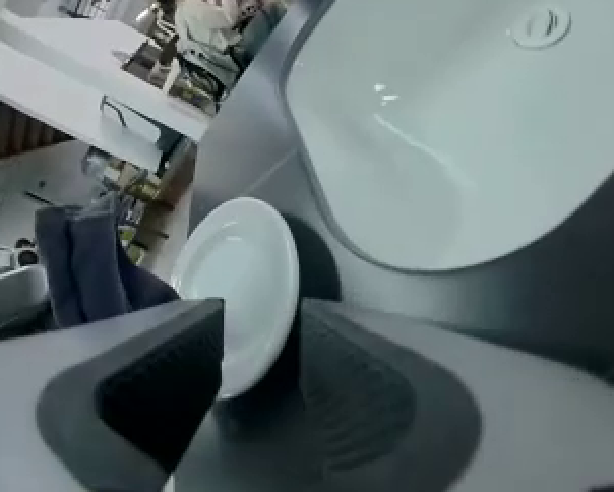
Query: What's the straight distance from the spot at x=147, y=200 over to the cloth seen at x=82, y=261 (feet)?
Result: Close to 12.1 feet.
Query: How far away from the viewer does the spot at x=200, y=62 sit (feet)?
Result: Close to 4.7 feet.
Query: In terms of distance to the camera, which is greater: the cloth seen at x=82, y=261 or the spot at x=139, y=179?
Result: The spot at x=139, y=179 is more distant.
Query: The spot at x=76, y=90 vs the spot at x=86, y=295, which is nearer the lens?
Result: The spot at x=86, y=295, I think.
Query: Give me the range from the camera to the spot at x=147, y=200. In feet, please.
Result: 11.0 feet or so.
